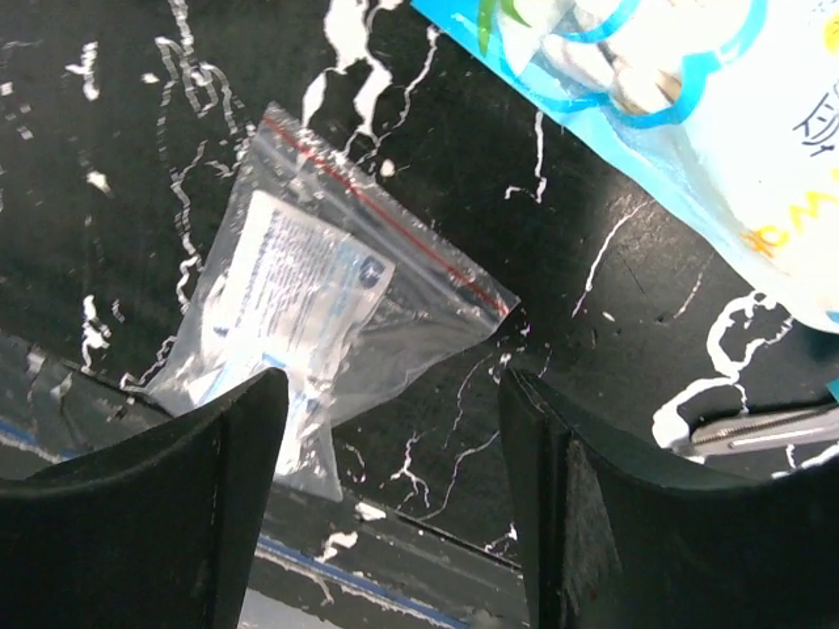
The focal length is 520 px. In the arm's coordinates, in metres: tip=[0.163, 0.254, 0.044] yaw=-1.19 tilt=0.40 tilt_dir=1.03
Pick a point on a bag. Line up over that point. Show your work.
Bag: pixel (328, 287)
Going straight down, the gripper lands at: (411, 333)
Error right in the picture ≈ -0.027 m
Error up in the picture ≈ 0.014 m
Picture right, in the arm's axes = (cos(yaw), sin(yaw)) = (cos(-1.19), sin(-1.19)) = (0.372, -0.928)
Picture up, in the arm's axes = (-sin(yaw), cos(yaw)) = (0.928, 0.372)
Move = error right × picture right + error up × picture up = -0.027 × (0.372, -0.928) + 0.014 × (0.928, 0.372) = (0.003, 0.030) m
Target = tip + move = (0.163, 0.254) + (0.003, 0.030) = (0.166, 0.284) m
Length of the move = √(0.003² + 0.030²) = 0.030 m
Lined up already (within 0.02 m)? 0.030 ≥ 0.02, so no
